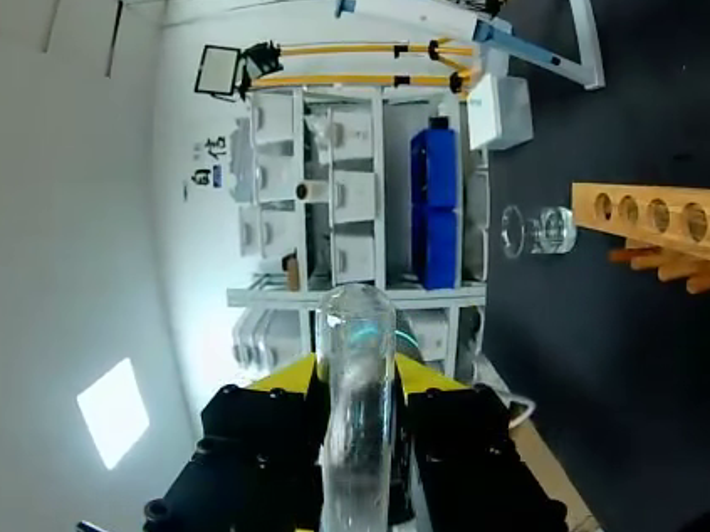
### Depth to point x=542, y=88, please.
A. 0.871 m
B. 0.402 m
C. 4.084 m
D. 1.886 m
B. 0.402 m

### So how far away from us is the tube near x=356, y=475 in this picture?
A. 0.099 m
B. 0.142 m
B. 0.142 m

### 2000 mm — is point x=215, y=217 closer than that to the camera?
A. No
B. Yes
A. No

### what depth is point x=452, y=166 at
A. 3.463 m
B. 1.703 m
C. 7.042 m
B. 1.703 m

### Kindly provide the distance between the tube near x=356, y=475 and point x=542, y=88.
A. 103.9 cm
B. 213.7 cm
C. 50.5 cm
C. 50.5 cm

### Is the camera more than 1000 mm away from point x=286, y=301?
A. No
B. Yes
B. Yes

